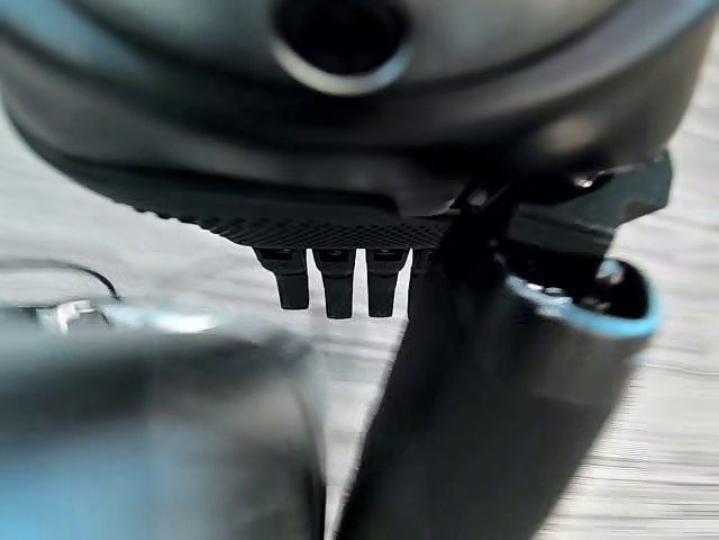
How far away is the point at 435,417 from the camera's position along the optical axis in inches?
2.40

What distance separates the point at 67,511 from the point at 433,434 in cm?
14.0

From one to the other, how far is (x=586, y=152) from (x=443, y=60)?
27 mm

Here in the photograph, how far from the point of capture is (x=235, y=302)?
572 millimetres

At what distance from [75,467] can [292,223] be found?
142mm

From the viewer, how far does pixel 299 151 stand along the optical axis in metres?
0.053

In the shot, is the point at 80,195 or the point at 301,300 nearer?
the point at 301,300

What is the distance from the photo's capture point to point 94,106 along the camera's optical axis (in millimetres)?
44

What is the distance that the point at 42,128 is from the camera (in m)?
0.047

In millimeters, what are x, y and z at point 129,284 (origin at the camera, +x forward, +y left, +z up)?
(552, 398, -1)

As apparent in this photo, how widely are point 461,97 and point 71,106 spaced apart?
0.167ft

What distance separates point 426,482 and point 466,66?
65 mm

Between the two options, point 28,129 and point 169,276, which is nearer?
point 28,129

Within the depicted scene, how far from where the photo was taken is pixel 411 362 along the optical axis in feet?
0.223

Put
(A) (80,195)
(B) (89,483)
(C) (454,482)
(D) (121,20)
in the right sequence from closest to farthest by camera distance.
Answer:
(D) (121,20) < (C) (454,482) < (B) (89,483) < (A) (80,195)

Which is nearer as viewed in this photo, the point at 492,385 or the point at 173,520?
the point at 492,385

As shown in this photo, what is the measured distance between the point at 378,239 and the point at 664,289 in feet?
2.852

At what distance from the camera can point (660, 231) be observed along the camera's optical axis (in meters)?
0.721

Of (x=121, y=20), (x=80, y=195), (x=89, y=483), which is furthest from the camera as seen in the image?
(x=80, y=195)

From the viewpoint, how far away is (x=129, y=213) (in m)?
0.568

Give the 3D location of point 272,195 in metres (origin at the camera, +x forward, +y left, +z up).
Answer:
(0.063, 0.019, 0.016)

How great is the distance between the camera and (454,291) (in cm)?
6.1

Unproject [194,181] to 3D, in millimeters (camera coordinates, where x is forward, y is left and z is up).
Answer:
(59, 31, 18)
